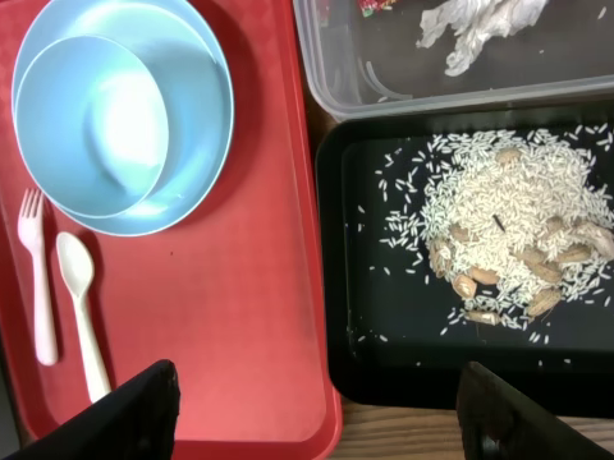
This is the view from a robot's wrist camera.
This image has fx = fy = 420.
Please tell me the depth of the red tray seen at column 232, row 318 as seen from the camera. (in metres)
about 0.330 metres

how far behind the napkin seen at column 473, row 26, depth-wise, is the point at column 18, row 353 in metres?
about 0.147 metres

The point at column 156, row 340 is how far from the camera in metres?
about 0.350 metres

Give me the depth of the point at column 456, row 56. (in metres)
about 0.242 metres

Estimate how far from the lens the point at column 507, row 413 is. (in metres)
about 0.070 metres

Which is farther from the spot the photo was taken from, the point at column 110, row 73 or the point at column 35, row 377?
the point at column 35, row 377

From where this photo was taken, how far away is the point at column 7, row 179 in metres?
about 0.360 metres

How far do you reckon the red tray seen at column 232, row 318 is from the point at column 35, row 377 in metres?
about 0.212 metres

